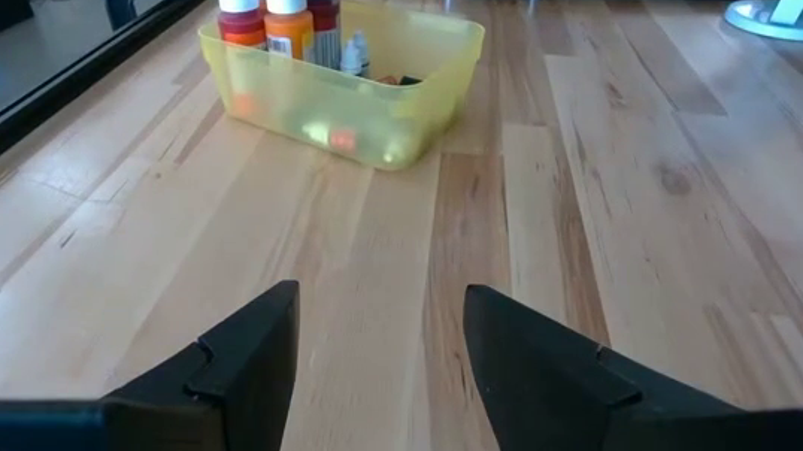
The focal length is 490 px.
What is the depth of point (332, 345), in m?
0.231
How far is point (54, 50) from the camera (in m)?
2.717
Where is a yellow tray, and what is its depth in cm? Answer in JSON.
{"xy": [370, 121], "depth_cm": 31.8}
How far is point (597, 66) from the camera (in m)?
0.457
